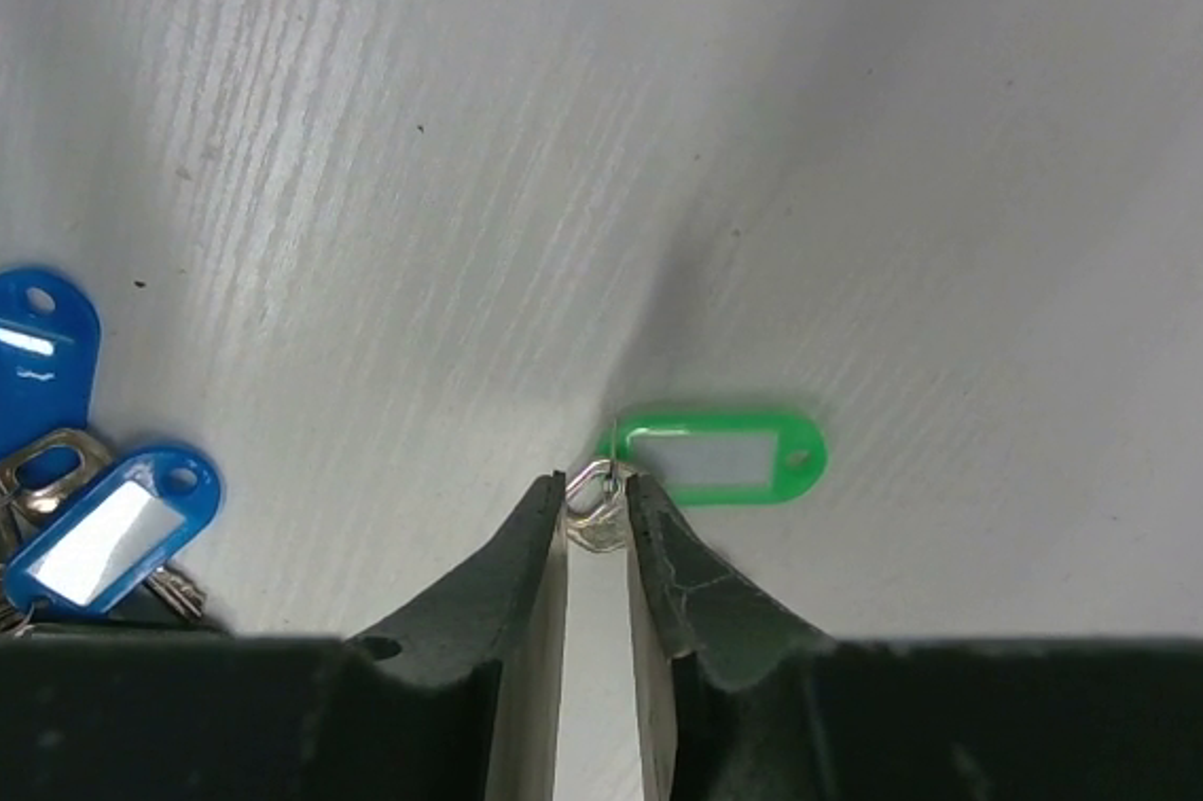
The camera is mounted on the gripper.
The blue tag at pixel x=157, y=499 length? In inches, please. Round it. Reply in plain English.
It's 2 inches long.

Is the blue tag at pixel x=157, y=499 more than 1.6 inches in width? (Y/N)
N.

